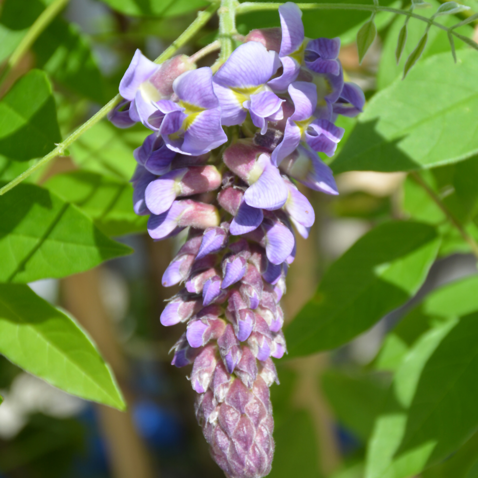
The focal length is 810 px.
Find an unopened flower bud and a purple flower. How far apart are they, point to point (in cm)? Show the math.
Unopened flower bud: pixel (180, 186), depth ≈ 15.9 cm
Purple flower: pixel (248, 86), depth ≈ 14.9 cm
Offset across the image ≈ 2.2 cm
Depth offset = 15.9 - 14.9 = 1.0 cm
Distance = √(offset across the image² + depth offset²) = √(2.2² + 1.0²) = 2.4 cm
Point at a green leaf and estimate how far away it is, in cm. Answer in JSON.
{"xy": [364, 287], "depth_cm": 22.2}
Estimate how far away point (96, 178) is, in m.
0.208
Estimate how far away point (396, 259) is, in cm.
22.8
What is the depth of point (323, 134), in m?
0.154
